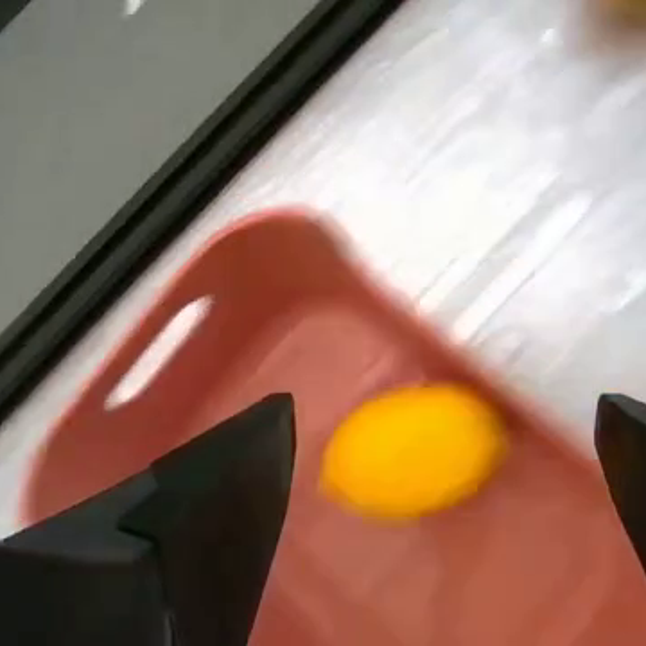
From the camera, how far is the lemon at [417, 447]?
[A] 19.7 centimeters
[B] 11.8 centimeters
[A] 19.7 centimeters
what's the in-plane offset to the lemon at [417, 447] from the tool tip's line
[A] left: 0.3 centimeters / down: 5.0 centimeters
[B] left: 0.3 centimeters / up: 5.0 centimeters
[A] left: 0.3 centimeters / down: 5.0 centimeters
